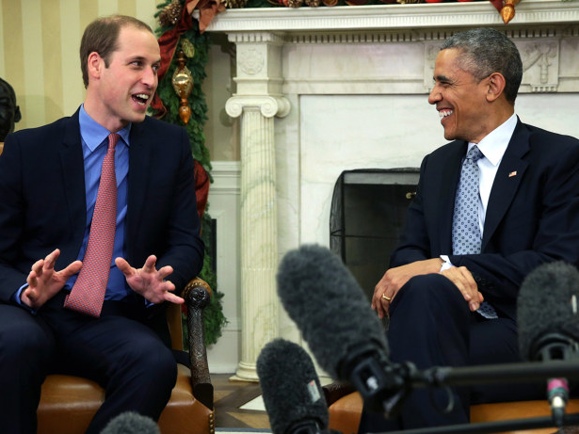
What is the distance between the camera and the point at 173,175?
96.7 inches

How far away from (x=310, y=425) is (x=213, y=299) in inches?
117

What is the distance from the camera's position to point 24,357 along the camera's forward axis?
1.98 metres

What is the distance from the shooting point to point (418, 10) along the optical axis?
3672 millimetres

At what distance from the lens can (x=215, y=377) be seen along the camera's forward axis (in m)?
4.22

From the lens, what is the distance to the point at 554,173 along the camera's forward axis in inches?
88.0

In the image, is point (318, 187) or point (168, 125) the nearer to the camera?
point (168, 125)

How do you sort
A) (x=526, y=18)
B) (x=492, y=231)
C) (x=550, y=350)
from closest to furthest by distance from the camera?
(x=550, y=350)
(x=492, y=231)
(x=526, y=18)

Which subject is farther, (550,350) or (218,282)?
(218,282)

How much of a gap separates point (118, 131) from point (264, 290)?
1.75 meters

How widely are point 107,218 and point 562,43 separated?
2417mm

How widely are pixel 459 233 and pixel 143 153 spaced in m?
0.95

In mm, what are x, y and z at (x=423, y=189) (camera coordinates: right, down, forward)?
(408, -83, 2524)

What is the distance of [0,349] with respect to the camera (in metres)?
1.98

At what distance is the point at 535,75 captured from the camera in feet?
12.5

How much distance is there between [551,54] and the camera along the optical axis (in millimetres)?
3769

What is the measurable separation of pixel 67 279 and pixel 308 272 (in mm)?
1453

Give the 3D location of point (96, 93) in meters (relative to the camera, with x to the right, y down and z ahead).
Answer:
(-0.56, -0.36, 2.44)

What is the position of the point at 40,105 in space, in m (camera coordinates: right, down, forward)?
(-1.28, -0.57, 4.29)

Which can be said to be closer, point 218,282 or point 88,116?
point 88,116

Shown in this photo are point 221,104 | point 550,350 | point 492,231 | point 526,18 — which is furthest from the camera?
point 221,104

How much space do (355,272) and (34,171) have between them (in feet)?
6.72

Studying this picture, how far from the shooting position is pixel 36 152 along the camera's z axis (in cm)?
238
